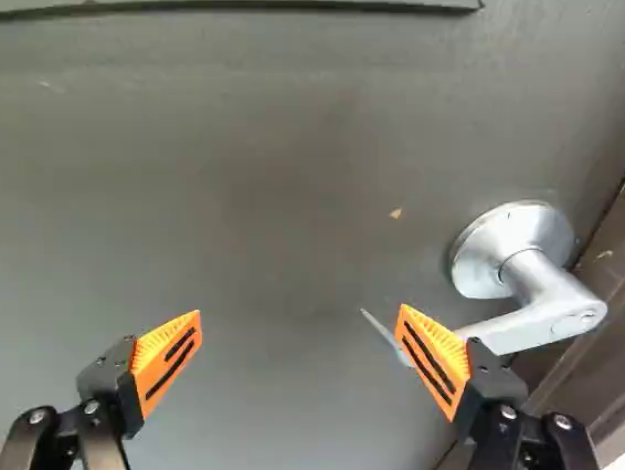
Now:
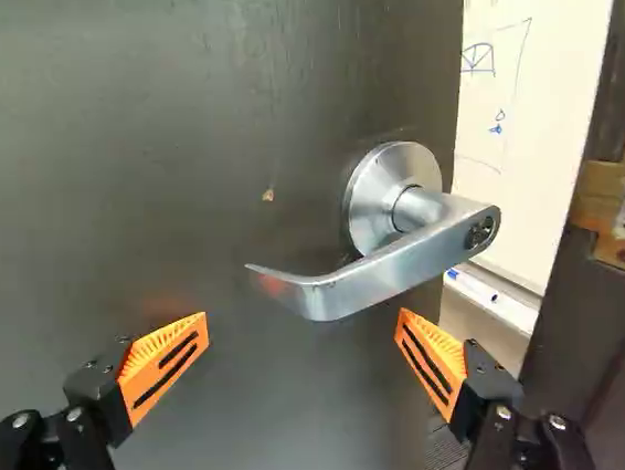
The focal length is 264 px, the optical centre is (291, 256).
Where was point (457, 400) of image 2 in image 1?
on the gripper
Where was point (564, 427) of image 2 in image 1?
on the gripper
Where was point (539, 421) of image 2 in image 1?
on the gripper
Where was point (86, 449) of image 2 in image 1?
on the gripper
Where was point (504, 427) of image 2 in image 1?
on the gripper
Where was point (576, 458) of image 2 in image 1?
on the gripper
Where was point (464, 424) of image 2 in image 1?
on the gripper
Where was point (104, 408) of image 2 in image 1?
on the gripper
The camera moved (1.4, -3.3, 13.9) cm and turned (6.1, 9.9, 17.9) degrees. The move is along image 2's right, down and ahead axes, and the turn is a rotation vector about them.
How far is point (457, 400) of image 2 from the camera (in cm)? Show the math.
Same point in image 1: it moves with the camera, so can't triangulate
Estimated depth ≈ 11.6 cm
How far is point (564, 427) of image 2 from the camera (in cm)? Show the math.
Same point in image 1: it moves with the camera, so can't triangulate
Estimated depth ≈ 9.5 cm
